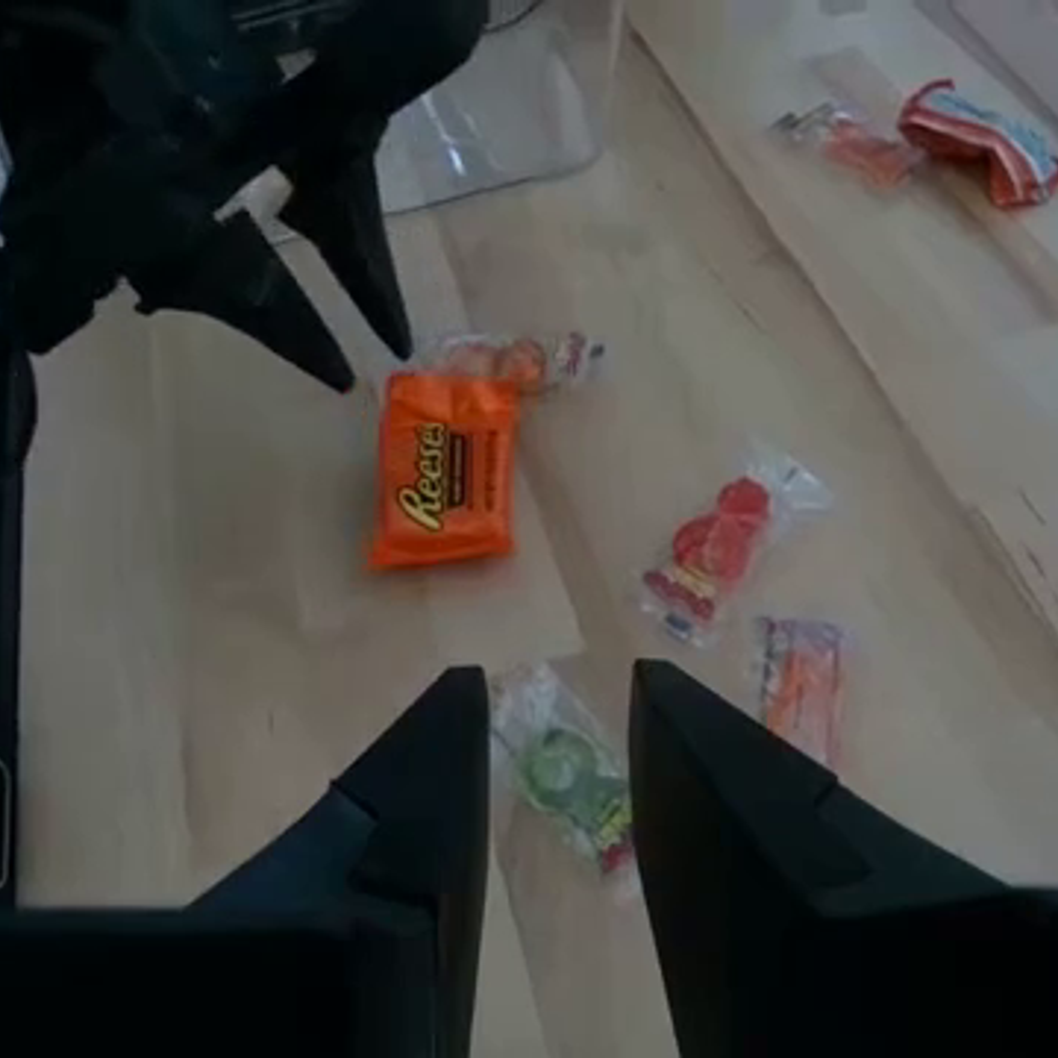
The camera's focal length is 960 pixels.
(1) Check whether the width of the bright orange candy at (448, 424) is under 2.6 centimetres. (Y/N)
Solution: N.
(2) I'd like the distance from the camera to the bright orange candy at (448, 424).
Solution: Estimated at 13.8 inches.
